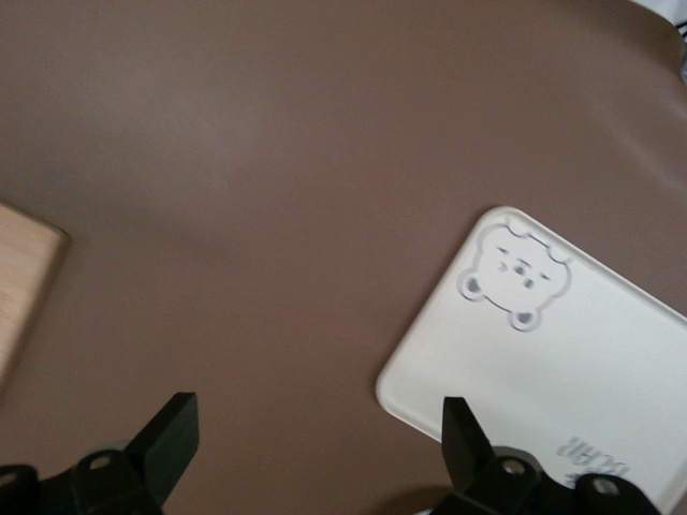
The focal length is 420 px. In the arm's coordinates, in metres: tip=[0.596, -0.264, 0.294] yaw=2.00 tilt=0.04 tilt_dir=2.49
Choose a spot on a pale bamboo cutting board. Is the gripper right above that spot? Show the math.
Pale bamboo cutting board: at (32, 246)
Going straight down, the gripper lands at: (328, 299)
Gap right in the image ~ -0.309 m
Gap up in the image ~ 0.067 m
Image right, in the arm's axes = (cos(yaw), sin(yaw)) = (cos(2.00), sin(2.00)) = (-0.416, 0.909)
Image up, in the arm's axes = (-sin(yaw), cos(yaw)) = (-0.909, -0.416)
Move = gap right * image right + gap up * image up = -0.309 * (-0.416, 0.909) + 0.067 * (-0.909, -0.416) = (0.068, -0.309) m
Goal = tip + move = (0.596, -0.264) + (0.068, -0.309) = (0.664, -0.573) m
Length of the move = sqrt(0.068**2 + (-0.309)**2) = 0.316 m
Lined up (within 0.02 m)? 0.316 >= 0.02, so no
